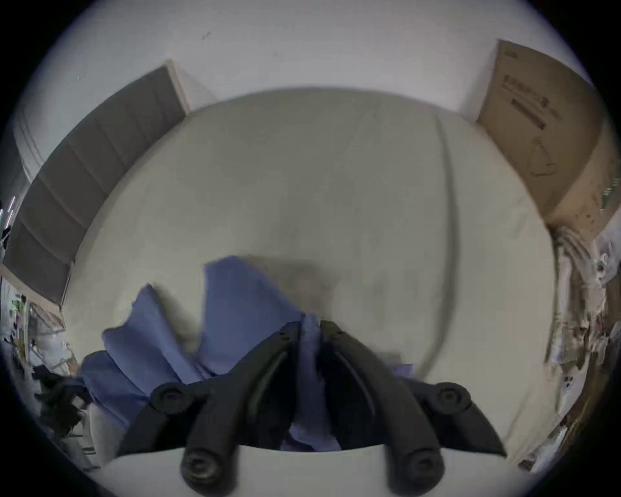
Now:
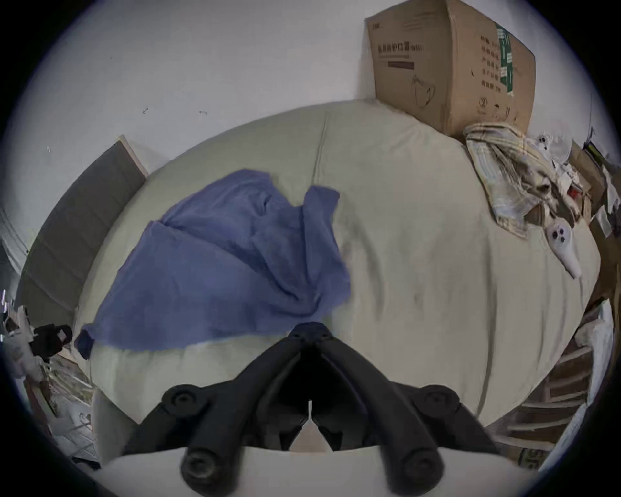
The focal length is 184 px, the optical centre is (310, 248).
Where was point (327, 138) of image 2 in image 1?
[453, 173]
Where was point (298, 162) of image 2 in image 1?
[428, 204]
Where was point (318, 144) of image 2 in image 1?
[446, 180]
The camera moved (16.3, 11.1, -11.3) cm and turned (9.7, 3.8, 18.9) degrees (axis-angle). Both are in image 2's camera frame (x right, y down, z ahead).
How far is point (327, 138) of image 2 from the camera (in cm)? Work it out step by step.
In image 1: (453, 173)
Lens distortion: too large to triangulate
Depth by eye ≈ 42.9 cm
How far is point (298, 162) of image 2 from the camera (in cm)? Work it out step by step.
In image 1: (428, 204)
Lens distortion: too large to triangulate
Depth by eye ≈ 37.2 cm
